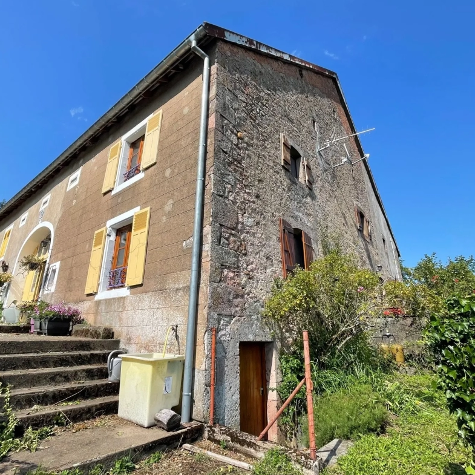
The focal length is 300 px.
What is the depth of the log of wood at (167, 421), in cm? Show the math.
Opposite edges: (153, 418), (180, 418)
Actual size ≈ 30.8 cm
Apparent size = 180 - 153 = 27 px
Distance = focal length * actual size / apparent size = 300 * 30.8 / 27 = 342.2 cm
